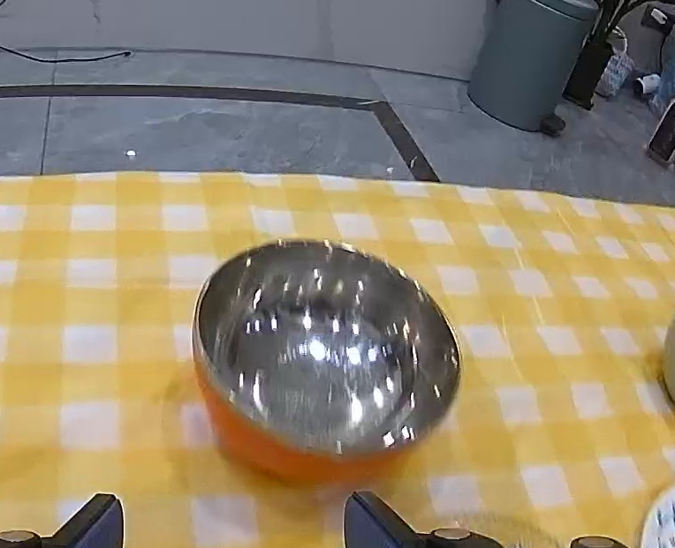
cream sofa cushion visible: False
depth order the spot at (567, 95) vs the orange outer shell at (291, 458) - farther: spot at (567, 95)
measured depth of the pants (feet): Not in frame
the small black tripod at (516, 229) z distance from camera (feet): No small black tripod in this image
